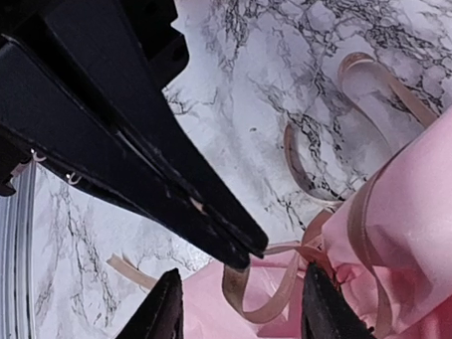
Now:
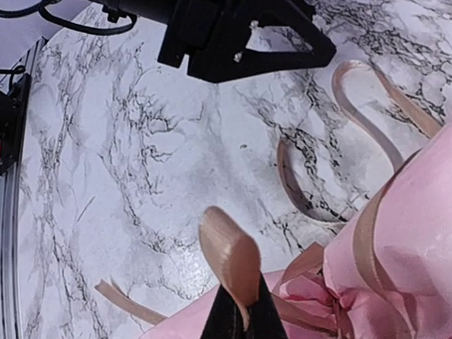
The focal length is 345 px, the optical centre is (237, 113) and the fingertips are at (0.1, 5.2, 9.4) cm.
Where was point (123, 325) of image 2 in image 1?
[132, 295]
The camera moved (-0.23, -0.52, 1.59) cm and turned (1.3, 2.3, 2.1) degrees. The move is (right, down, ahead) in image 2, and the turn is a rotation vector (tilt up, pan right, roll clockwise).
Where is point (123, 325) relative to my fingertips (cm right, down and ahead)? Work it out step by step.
Same point in image 1: (132, 295)
Lens distortion: too large to triangulate
Depth ~ 20.0 cm
Right of the camera ~ -8.0 cm
Down from the camera ~ 14.9 cm
Offset = (right, down, depth) - fingertips = (-8.0, 14.9, 20.0) - (0.1, 5.2, 9.4) = (-8.1, 9.7, 10.6) cm
If I closed now, would that point be between the fingertips? no
